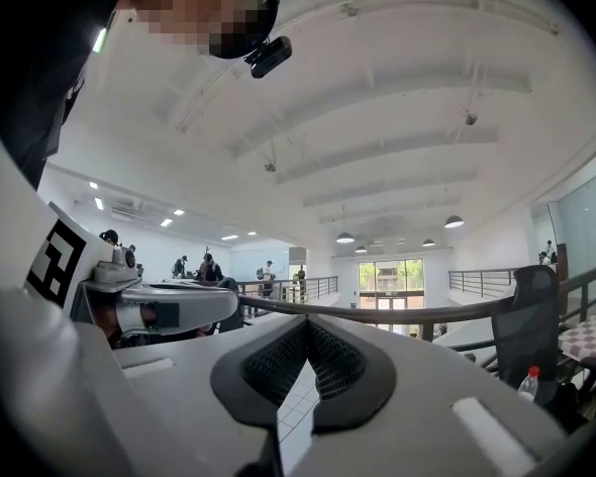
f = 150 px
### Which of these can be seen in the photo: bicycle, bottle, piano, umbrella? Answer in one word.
Bottle

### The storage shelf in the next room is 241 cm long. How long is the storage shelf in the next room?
241 cm

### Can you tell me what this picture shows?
It shows a wide-angle view from a gripper with two dark fingers, looking out over a railing into a large white interior with hanging lamps, a mesh-backed chair and several people in the distance.

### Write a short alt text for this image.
A fisheye view past a gripper's black textured fingers into a bright white hall with railings and people in the background.

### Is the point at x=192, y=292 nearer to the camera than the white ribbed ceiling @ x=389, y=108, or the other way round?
the point at x=192, y=292

